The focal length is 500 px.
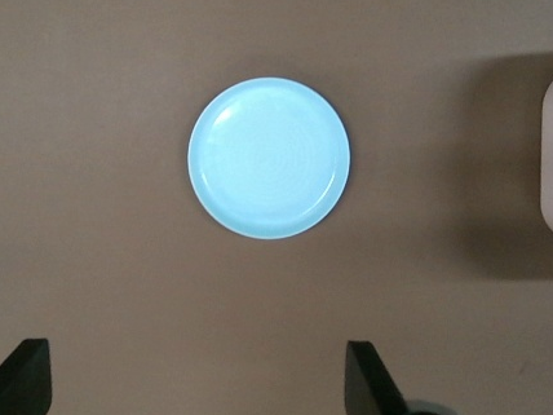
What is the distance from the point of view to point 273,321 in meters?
0.630

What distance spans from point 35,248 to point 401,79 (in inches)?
19.39

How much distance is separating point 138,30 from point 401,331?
48.0 cm

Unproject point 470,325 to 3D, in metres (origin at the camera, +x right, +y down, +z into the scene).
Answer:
(0.231, 0.140, 0.629)

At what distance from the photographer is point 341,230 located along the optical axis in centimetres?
61.0

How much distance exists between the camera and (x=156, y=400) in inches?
25.56

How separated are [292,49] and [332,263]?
0.842 feet

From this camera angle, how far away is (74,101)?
0.583 metres

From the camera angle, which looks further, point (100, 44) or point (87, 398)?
point (87, 398)

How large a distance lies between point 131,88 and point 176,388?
1.257 ft

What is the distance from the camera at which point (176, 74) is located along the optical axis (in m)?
0.578

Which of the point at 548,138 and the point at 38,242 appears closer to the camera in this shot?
the point at 548,138

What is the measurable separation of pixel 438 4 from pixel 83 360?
612 millimetres

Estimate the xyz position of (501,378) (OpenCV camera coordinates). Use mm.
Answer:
(270, 205, 640)

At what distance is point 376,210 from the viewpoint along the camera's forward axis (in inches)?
23.84

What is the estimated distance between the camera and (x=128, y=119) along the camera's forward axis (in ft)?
1.926

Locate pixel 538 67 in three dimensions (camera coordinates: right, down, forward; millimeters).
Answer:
(291, -157, 577)

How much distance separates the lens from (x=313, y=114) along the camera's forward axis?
0.575 meters

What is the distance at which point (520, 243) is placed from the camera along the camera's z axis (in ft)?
2.008

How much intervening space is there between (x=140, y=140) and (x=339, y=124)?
0.236 meters
